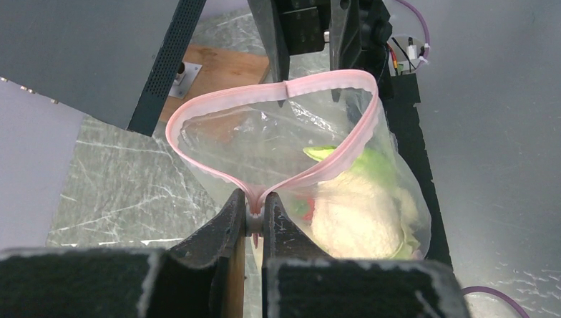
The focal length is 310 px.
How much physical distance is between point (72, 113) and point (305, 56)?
63.2cm

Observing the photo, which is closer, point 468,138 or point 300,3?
point 300,3

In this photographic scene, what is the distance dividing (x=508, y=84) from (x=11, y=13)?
0.861m

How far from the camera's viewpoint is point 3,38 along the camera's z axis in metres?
0.518

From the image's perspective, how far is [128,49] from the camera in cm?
40.4

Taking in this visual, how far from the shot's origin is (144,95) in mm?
388

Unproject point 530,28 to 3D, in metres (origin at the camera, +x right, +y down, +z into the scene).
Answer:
(0.440, -0.230, 0.552)

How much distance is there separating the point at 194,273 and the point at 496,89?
62.9 centimetres

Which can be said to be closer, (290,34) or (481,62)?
(290,34)

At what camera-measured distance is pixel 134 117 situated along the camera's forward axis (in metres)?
0.385

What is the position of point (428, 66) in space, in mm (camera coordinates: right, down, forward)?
(275, -172, 580)

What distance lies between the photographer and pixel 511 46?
549mm

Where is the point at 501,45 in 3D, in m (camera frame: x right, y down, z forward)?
(0.392, -0.202, 0.556)

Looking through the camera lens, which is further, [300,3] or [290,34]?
[290,34]

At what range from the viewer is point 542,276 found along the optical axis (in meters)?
0.411

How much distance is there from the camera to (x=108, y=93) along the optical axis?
40.3 centimetres

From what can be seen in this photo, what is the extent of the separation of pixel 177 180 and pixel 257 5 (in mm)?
464

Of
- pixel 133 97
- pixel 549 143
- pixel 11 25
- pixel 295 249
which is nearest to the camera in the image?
pixel 295 249

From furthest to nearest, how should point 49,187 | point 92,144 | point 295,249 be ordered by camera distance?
point 92,144 → point 49,187 → point 295,249

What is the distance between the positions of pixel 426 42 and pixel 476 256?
0.395m

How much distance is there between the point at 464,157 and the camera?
49.8 centimetres

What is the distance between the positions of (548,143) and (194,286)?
23.54 inches

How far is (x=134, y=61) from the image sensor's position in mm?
396
